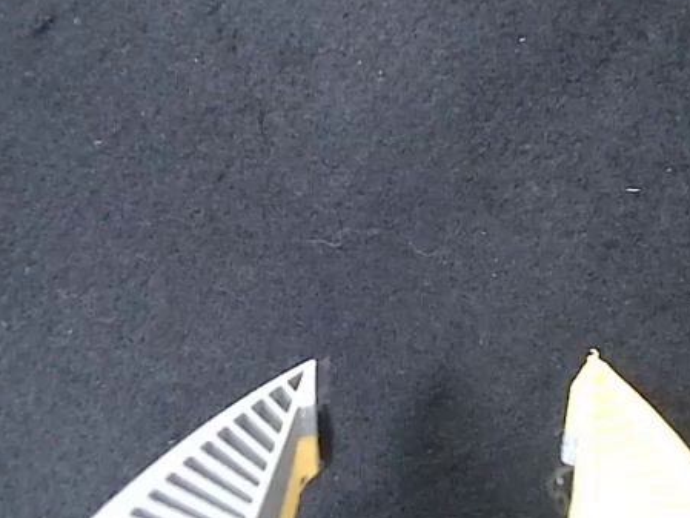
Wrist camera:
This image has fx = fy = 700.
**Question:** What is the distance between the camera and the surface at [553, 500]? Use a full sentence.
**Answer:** Relative to the camera, the surface at [553, 500] sits at a depth of 13.4 cm.

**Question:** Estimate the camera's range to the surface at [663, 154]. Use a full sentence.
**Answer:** The camera is separated from the surface at [663, 154] by 14.6 cm.

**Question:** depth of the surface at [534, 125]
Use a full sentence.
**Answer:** From where the picture was taken, the surface at [534, 125] is about 15.1 cm away.

